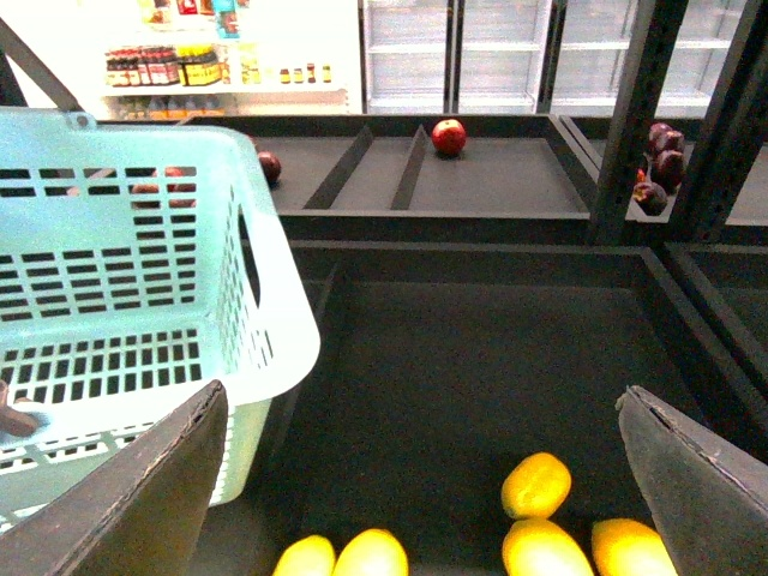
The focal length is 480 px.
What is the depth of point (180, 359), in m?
0.472
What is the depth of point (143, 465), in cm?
7.3
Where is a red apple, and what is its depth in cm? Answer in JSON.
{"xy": [450, 136], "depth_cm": 132.2}
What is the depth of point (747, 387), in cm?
57.7
